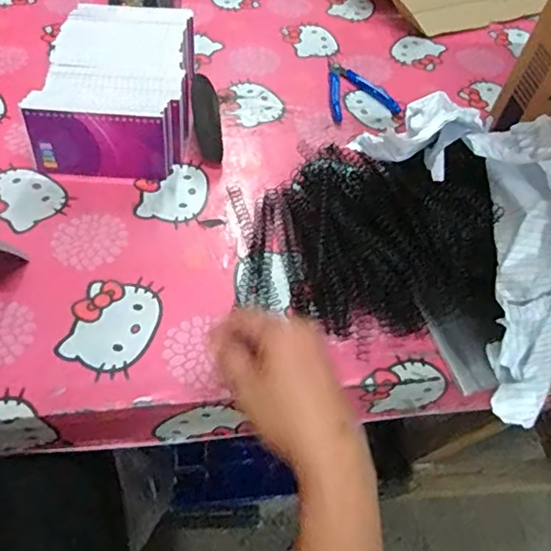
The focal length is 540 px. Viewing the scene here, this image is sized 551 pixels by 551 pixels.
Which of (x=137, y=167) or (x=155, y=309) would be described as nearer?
(x=155, y=309)

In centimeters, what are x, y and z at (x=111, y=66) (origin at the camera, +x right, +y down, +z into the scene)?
(-16.6, -21.3, 51.7)

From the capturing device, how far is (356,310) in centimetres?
47.7

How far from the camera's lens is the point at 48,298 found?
1.535 ft

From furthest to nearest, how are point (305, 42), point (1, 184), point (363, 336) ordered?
point (305, 42) → point (1, 184) → point (363, 336)

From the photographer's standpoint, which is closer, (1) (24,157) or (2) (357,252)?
(2) (357,252)

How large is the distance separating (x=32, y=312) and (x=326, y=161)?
0.971 feet

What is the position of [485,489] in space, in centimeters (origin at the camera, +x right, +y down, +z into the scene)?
(38.4, 37.9, 105.4)

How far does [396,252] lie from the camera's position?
48.2 cm

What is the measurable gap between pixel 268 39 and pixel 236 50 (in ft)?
0.16

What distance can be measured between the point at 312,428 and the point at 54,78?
1.345 feet

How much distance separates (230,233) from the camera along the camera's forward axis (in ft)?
1.70

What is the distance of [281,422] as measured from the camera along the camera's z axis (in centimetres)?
31.8

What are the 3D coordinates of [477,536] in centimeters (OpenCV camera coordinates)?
(41.8, 52.7, 120.9)

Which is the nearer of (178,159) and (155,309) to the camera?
(155,309)

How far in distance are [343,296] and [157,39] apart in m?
0.34

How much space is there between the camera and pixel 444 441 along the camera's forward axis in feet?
3.11

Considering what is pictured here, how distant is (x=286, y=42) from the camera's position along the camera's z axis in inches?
27.59

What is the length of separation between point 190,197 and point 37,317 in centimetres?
17.8

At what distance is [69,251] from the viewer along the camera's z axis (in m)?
0.49

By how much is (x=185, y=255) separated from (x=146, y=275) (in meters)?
0.04

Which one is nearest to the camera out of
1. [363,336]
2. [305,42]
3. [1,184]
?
[363,336]

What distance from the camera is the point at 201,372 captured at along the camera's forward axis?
44.7 cm
